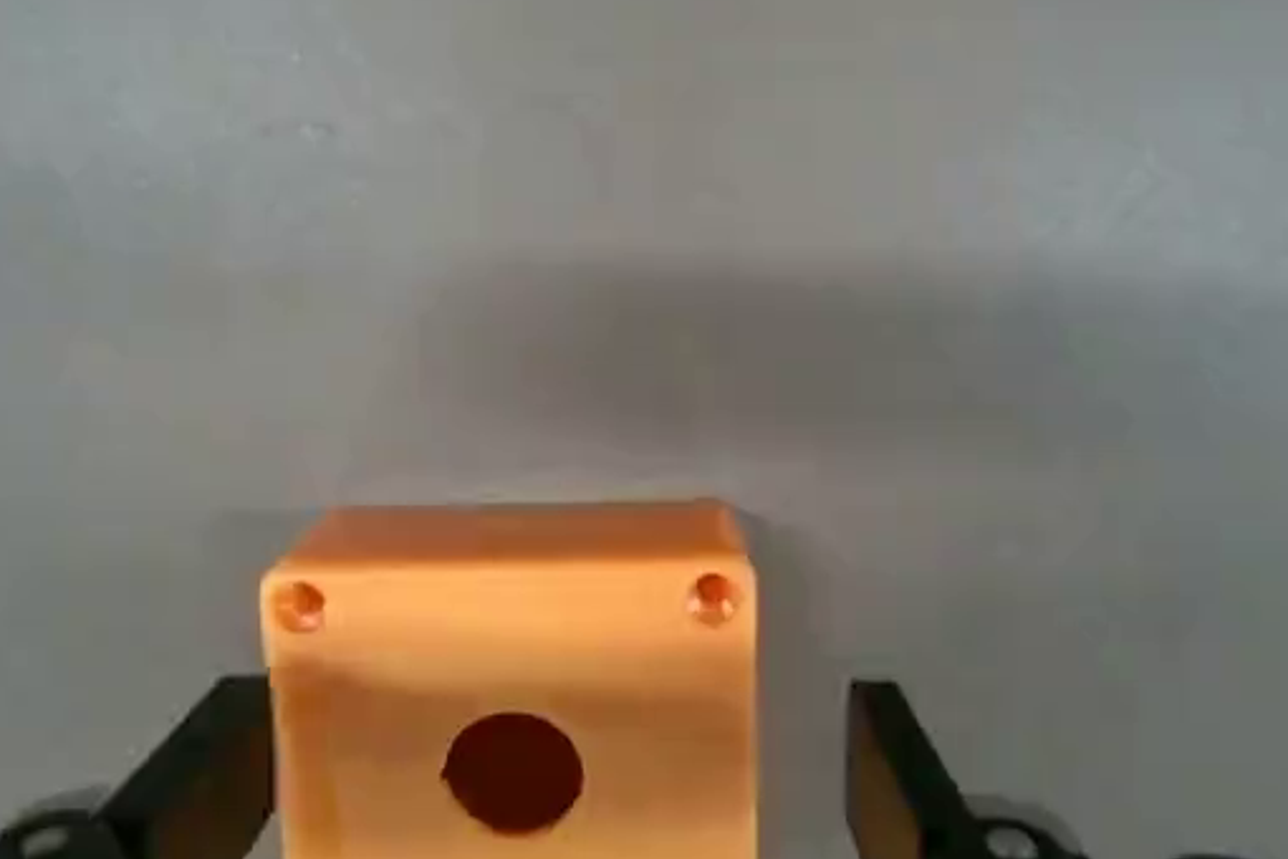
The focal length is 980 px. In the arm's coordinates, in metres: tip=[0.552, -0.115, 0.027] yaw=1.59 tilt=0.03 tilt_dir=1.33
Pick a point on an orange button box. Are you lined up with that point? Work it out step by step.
Orange button box: pixel (513, 731)
Going straight down, the gripper lands at: (566, 695)
Gap right in the image ≈ -0.008 m
Gap up in the image ≈ -0.006 m
Image right, in the arm's axes = (cos(yaw), sin(yaw)) = (cos(1.59), sin(1.59)) = (-0.019, 1.000)
Image up, in the arm's axes = (-sin(yaw), cos(yaw)) = (-1.000, -0.019)
Move = gap right × image right + gap up × image up = -0.008 × (-0.019, 1.000) + (-0.006) × (-1.000, -0.019) = (0.006, -0.008) m
Target = tip + move = (0.552, -0.115) + (0.006, -0.008) = (0.558, -0.123) m
Length of the move = √(0.006² + (-0.008)²) = 0.010 m
Lined up (within 0.02 m)? 0.010 < 0.02, so yes
